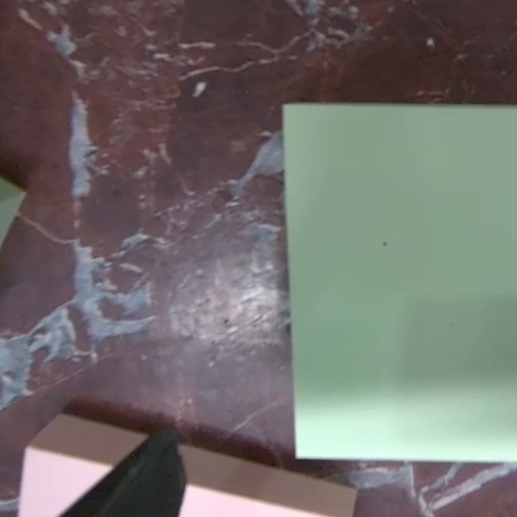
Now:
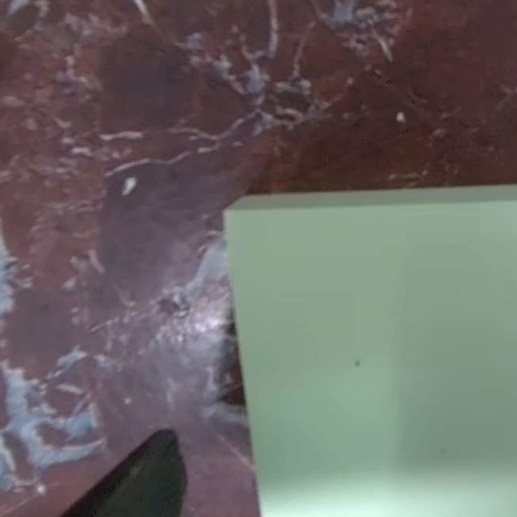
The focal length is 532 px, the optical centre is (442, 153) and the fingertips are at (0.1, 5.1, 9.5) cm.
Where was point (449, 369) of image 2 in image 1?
[459, 262]
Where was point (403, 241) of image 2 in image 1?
[429, 140]
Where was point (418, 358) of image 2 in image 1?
[434, 250]
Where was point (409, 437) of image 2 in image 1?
[418, 328]
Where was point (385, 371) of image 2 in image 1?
[405, 262]
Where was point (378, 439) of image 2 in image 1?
[392, 328]
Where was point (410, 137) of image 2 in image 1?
[437, 60]
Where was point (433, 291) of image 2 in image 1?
[450, 188]
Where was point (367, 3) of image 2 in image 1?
out of view
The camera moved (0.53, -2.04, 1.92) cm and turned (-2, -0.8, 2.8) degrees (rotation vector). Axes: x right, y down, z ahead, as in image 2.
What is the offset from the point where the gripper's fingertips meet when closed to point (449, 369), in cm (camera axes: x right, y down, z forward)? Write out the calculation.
Same point in image 1: (459, 262)
Lens distortion: small
With the camera's turn undone = (459, 262) rotated by (2, 0.8, -2.8) degrees = (471, 242)
Disparity in y = 242 - 369 = -127 px
Pixels from centre = 242 - 153 = 89 px
Depth = (focal length * move down - pixels from centre * move ahead) / disparity = (532 * (-2.04) - 89 * 1.92) / (-127) = (-1085.28 - 170.88) / (-127) = -1256.16 / (-127) = 9.9 cm
Right of the camera ~ 0.1 cm
Down from the camera ~ 3.8 cm
Offset = (right, down, depth) - fingertips = (0.1, 3.8, 9.9) - (0.1, 5.1, 9.5) = (0.0, -1.3, 0.4) cm
If I closed now, would that point be between the fingertips? maybe
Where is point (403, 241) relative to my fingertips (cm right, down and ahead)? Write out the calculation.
Same point in image 1: (429, 140)
Lens distortion: small
With the camera's turn undone = (429, 140) rotated by (2, 0.8, -2.8) degrees = (435, 122)
Disparity in y = 122 - 241 = -119 px
Pixels from centre = 122 - 153 = -31 px
Depth = (focal length * move down - pixels from centre * move ahead) / disparity = (532 * (-2.04) - (-31) * 1.92) / (-119) = (-1085.28 - (-59.52)) / (-119) = -1025.76 / (-119) = 8.6 cm
Right of the camera = (x - centre x) * depth / focal length = (403 - 442) * 8.6 / 532 = -0.6 cm
Down from the camera = (y - centre y) * depth / focal length = (241 - 153) * 8.6 / 532 = 1.4 cm
Offset = (right, down, depth) - fingertips = (-0.6, 1.4, 8.6) - (0.1, 5.1, 9.5) = (-0.7, -3.7, -0.9) cm
If I closed now, would that point be between the fingertips? no
